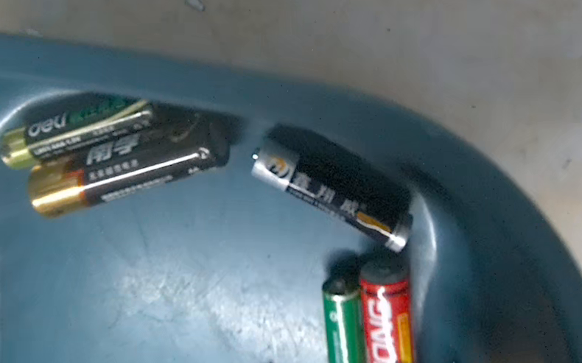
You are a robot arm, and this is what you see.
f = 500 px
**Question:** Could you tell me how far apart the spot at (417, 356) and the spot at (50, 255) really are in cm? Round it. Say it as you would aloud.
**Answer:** Eleven centimetres.

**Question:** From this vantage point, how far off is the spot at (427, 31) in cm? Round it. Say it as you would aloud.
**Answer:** Twelve centimetres.

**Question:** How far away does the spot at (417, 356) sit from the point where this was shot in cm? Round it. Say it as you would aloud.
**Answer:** Fourteen centimetres.

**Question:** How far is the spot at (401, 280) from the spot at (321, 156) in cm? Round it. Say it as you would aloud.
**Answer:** Four centimetres.

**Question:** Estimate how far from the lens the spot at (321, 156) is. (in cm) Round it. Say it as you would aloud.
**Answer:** Thirteen centimetres.

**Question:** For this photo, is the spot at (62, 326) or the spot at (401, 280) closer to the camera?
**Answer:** The spot at (401, 280).

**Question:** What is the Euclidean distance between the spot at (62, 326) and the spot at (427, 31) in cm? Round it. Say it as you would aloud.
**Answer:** Thirteen centimetres.

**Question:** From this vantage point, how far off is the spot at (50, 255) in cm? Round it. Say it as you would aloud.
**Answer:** Fifteen centimetres.

